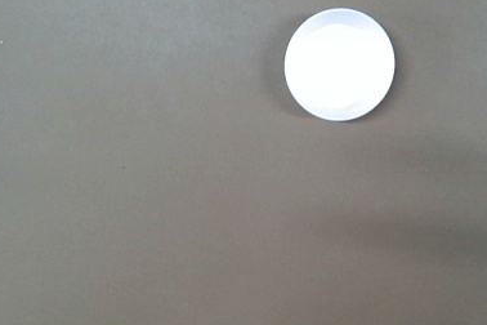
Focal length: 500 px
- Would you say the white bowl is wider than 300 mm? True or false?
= false
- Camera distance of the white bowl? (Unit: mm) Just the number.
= 579
